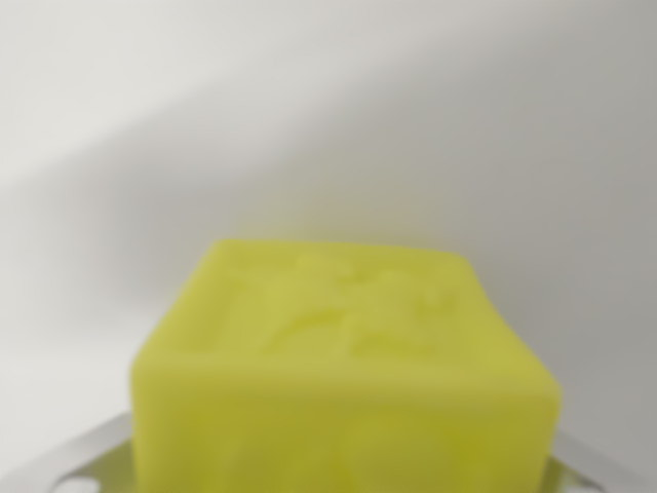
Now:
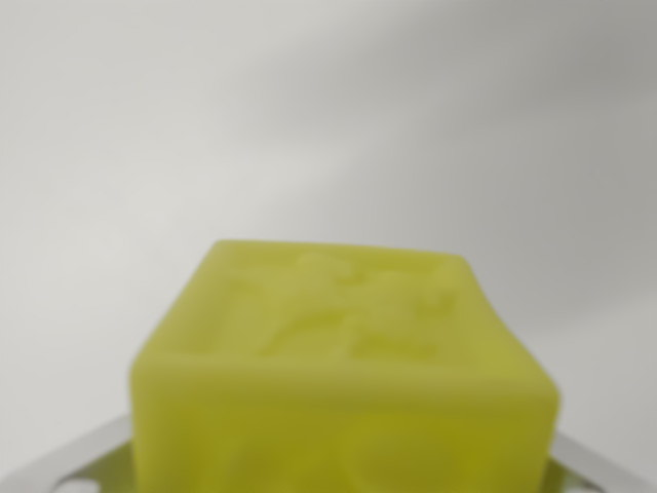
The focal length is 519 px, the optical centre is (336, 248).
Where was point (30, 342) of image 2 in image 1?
out of view
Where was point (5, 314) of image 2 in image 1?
out of view
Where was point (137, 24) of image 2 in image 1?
out of view
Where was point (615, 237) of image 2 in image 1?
out of view
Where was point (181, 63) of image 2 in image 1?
out of view
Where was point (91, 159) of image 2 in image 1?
out of view
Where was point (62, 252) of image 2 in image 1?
out of view
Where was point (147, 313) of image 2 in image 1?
out of view
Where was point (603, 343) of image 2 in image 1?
out of view
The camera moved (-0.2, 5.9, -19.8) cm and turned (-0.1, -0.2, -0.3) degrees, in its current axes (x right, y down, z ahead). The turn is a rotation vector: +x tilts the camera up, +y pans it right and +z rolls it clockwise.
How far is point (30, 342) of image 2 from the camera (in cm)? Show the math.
Match in image 1: out of view, so can't triangulate
Estimated depth ≈ 36.5 cm
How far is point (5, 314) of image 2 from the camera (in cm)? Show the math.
Match in image 1: out of view, so can't triangulate
Estimated depth ≈ 35.9 cm
